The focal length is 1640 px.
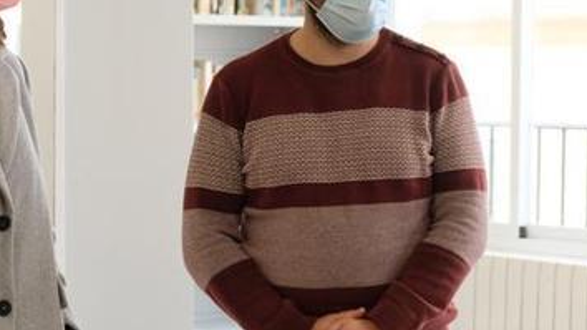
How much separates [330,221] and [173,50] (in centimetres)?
103

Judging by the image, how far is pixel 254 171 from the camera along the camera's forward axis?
273 centimetres

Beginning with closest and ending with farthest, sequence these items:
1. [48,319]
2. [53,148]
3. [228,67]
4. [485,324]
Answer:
1. [48,319]
2. [228,67]
3. [53,148]
4. [485,324]

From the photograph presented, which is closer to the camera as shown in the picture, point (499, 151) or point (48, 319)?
point (48, 319)

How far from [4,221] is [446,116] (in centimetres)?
81

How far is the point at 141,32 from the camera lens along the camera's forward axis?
3.57 metres

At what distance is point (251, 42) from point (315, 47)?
401 centimetres

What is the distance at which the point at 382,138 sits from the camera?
2.70 m

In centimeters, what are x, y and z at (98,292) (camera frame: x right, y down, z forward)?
(-42, 27, 352)

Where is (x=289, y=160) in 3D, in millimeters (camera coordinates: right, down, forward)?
(-7, -8, 2699)

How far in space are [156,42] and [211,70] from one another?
9.44ft

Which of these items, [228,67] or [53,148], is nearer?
[228,67]

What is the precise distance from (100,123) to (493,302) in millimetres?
2827

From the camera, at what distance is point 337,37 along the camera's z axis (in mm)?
2746

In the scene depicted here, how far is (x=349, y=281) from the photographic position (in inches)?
106

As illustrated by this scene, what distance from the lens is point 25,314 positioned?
235 centimetres

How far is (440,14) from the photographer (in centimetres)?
679

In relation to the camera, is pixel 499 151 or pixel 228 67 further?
pixel 499 151

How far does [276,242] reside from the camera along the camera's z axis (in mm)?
2708

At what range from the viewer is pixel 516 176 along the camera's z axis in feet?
20.9

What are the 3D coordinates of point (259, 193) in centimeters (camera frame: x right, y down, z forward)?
(-6, 5, 272)

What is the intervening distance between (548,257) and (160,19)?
2.90 meters

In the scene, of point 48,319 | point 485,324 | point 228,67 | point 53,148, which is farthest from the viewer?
point 485,324
